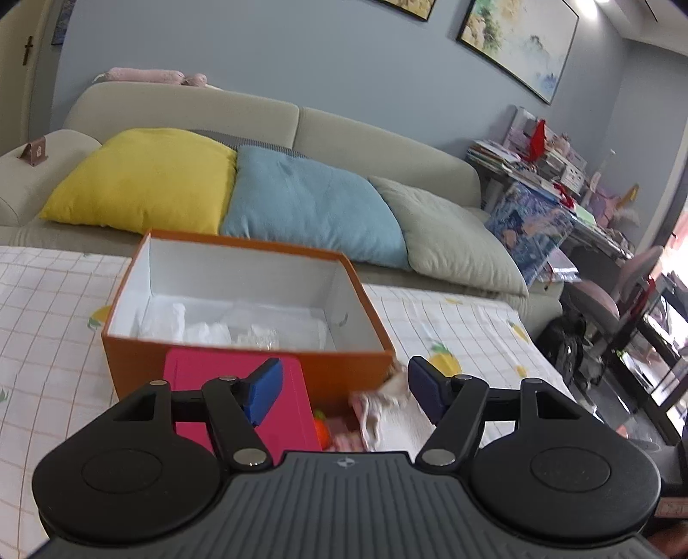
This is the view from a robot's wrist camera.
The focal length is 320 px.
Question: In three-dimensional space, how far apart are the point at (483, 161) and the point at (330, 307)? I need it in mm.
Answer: That's roughly 1352 millimetres.

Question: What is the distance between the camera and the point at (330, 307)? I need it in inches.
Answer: About 19.6 inches.

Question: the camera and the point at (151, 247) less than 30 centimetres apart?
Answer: no

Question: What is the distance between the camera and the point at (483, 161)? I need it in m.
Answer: Approximately 1.428 metres.

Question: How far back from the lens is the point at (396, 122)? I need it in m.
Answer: Approximately 1.364 metres.

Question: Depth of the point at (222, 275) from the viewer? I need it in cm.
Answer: Around 44.0 centimetres.

